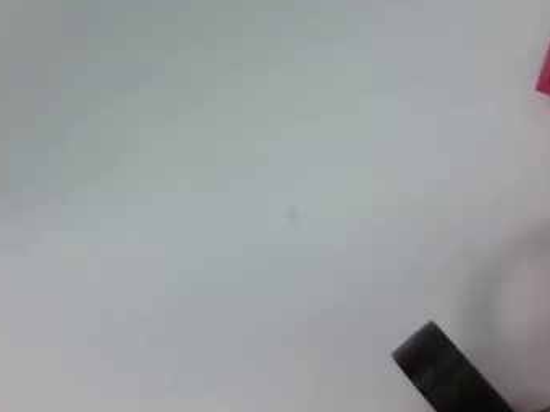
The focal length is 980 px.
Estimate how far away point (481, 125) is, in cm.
22.0
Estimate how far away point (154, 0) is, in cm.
25.4
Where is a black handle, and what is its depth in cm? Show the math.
Pixel: (429, 357)
Edges: (434, 409), (477, 371)
Size in pixels = √((477 - 434)² + (409 - 371)²) = 57 px
Physical size ≈ 1.1 cm
Distance from the camera = focal length × physical size / size in pixels = 980 × 1.1 / 57 = 18.9 cm
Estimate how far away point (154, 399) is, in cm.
22.6
